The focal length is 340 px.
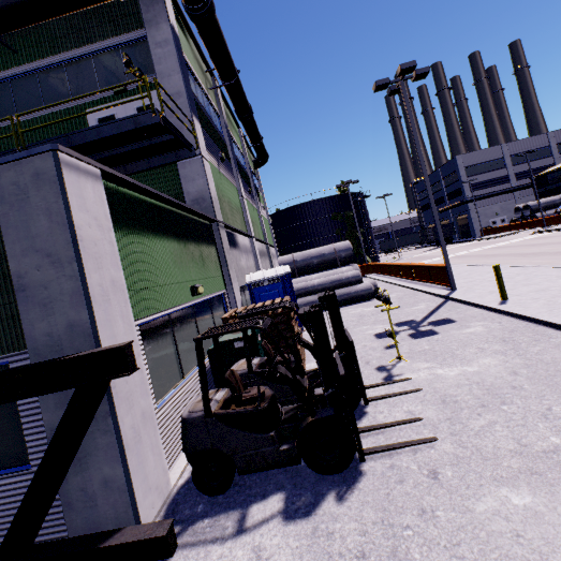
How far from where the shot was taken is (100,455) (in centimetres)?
448

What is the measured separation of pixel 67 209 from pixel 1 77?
13604 millimetres

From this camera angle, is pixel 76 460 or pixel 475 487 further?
pixel 76 460

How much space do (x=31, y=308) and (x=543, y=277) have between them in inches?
641

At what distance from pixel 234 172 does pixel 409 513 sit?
62.2ft

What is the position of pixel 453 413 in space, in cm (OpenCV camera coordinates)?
(277, 211, 566)

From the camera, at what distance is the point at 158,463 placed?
519 cm

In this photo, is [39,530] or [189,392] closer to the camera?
[39,530]

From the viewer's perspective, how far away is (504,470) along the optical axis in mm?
4177

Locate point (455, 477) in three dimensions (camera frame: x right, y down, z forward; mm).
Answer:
(2081, 2331, 4255)

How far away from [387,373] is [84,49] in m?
15.4

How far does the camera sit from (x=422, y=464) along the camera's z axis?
4.63 metres

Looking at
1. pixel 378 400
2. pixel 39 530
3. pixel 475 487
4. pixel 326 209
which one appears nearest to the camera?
pixel 475 487

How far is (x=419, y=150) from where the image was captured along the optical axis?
15.0 meters

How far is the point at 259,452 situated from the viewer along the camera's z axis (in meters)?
4.98

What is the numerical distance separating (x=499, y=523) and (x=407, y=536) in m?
0.89

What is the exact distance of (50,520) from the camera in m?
4.81

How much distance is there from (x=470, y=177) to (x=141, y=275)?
223 feet

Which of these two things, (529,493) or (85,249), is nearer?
(529,493)

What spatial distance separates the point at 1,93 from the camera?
12972 millimetres

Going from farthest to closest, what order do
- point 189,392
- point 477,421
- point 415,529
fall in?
point 189,392
point 477,421
point 415,529

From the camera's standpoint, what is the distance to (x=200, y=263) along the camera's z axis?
9936 mm

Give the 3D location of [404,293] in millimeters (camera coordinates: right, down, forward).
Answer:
(6734, 635, 18674)
